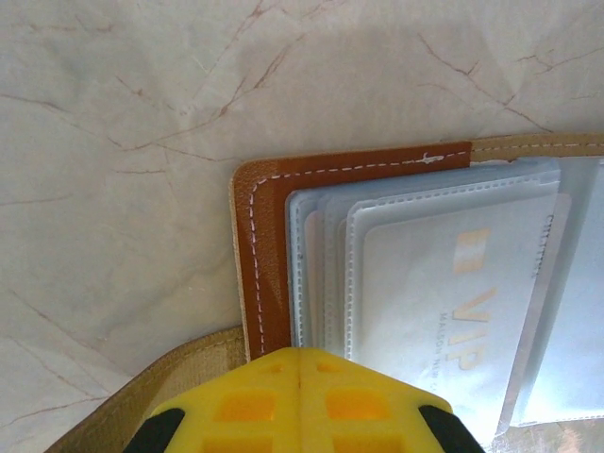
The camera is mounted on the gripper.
The lateral move that lines the hand up with the card holder located at (259, 255) is 0.009 meters to the left.
In this camera frame, the fingers aim at the card holder located at (259, 255) once they move up.
